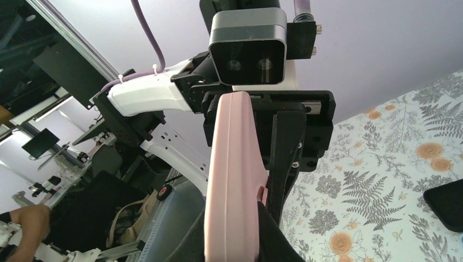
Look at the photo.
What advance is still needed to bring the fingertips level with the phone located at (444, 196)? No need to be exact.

233 millimeters

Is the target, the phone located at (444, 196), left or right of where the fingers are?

Right

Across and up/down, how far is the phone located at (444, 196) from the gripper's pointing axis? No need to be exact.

Right 335 millimeters, then down 181 millimeters

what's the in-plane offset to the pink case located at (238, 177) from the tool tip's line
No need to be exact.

Right 0 millimeters, then up 28 millimeters

